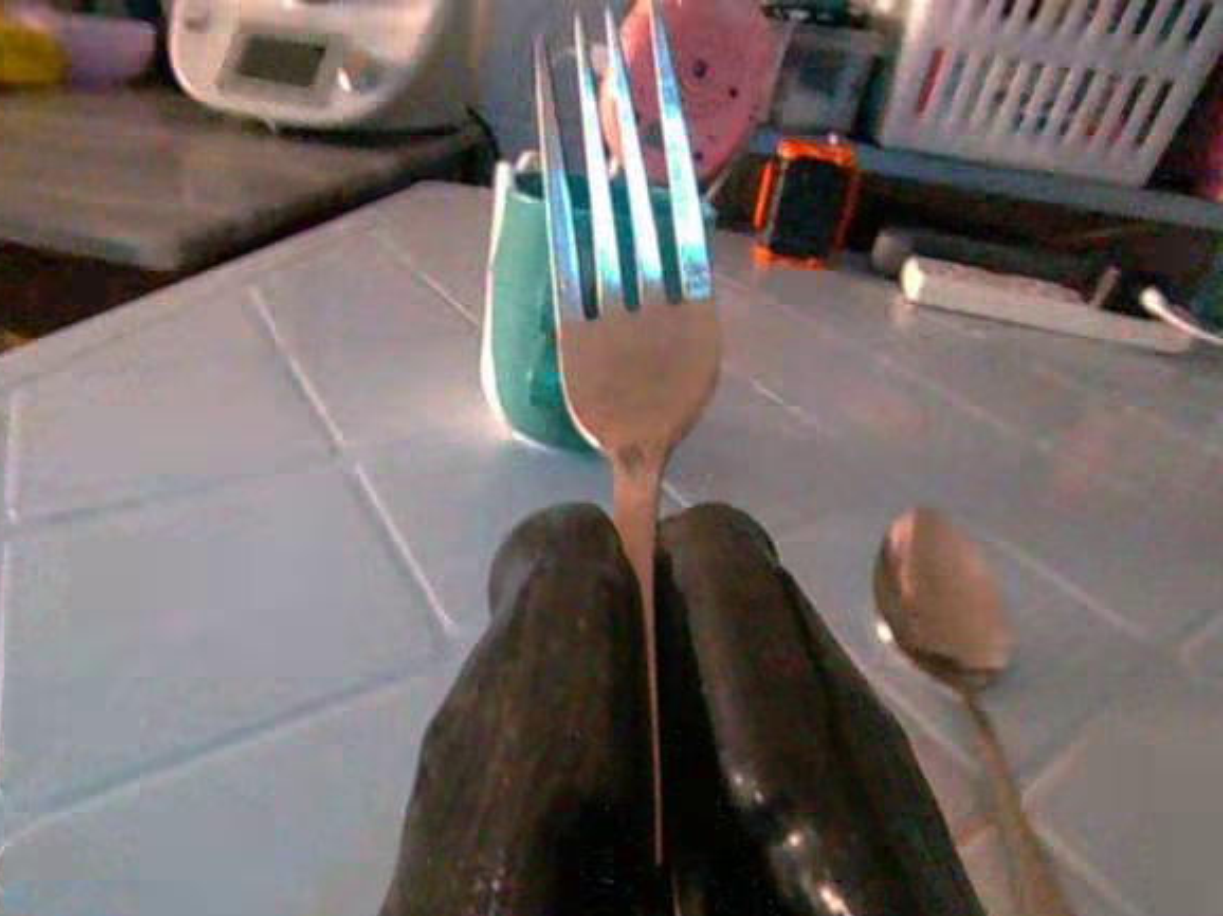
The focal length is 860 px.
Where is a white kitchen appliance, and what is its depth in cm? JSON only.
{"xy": [326, 64], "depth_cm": 80.8}
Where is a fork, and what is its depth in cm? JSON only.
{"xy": [637, 364], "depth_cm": 11.7}
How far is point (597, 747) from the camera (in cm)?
6.1
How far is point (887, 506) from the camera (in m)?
0.312
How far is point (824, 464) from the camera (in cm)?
33.7
